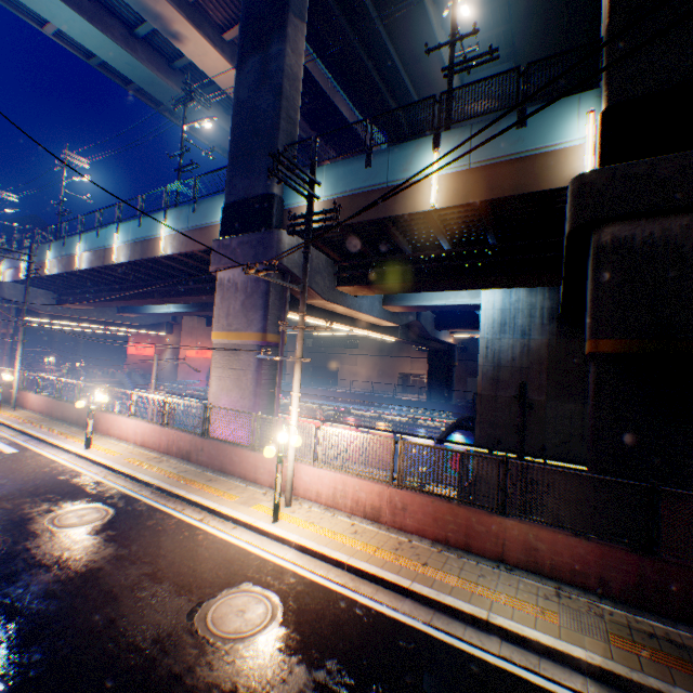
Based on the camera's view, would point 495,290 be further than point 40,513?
Yes

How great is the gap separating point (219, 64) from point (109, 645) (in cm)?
2926

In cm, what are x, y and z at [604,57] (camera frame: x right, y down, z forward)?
(654, -731, 877)

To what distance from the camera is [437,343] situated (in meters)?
37.7

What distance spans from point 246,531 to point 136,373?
43.8 m

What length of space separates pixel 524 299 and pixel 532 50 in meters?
16.6

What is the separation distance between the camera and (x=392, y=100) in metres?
25.7

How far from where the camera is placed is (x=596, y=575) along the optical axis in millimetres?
6660

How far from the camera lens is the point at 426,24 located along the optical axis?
20344mm

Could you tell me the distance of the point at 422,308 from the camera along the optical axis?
843 inches

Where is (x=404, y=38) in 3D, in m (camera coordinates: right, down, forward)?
(3.56, -18.93, 21.30)

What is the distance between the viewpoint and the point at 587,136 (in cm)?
925

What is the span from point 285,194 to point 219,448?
1053 cm

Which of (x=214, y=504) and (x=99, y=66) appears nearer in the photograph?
(x=214, y=504)

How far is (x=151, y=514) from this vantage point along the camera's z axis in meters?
9.12

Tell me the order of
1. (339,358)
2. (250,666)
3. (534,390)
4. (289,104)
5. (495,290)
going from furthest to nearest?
(339,358) → (495,290) → (534,390) → (289,104) → (250,666)

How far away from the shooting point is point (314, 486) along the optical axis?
33.1 feet

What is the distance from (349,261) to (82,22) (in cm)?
2202

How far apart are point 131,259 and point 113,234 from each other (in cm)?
303

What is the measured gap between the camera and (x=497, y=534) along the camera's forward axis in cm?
757

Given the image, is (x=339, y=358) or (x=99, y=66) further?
(x=339, y=358)

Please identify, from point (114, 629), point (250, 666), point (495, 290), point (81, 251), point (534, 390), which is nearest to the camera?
point (250, 666)

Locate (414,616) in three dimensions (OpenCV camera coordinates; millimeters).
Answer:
(1178, 4702, 6031)
